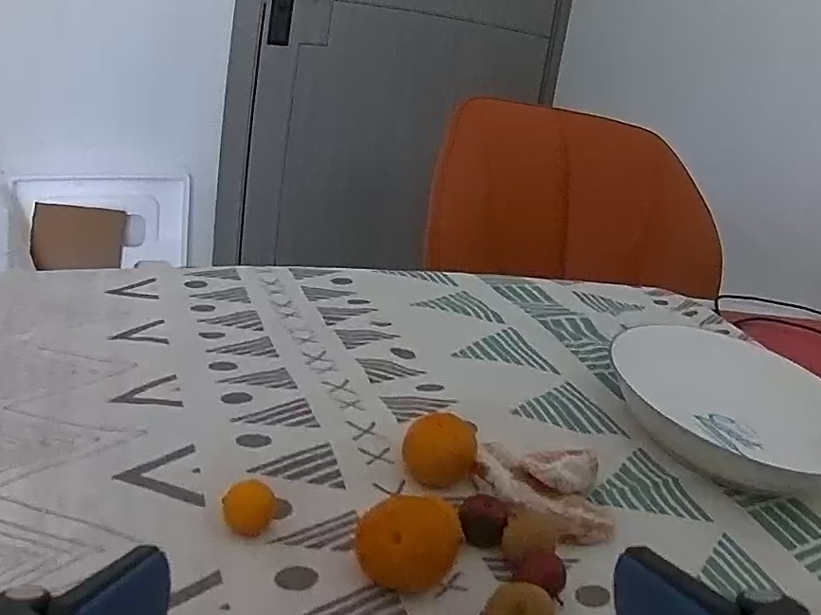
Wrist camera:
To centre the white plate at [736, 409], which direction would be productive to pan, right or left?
right
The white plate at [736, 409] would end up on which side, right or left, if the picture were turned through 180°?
left
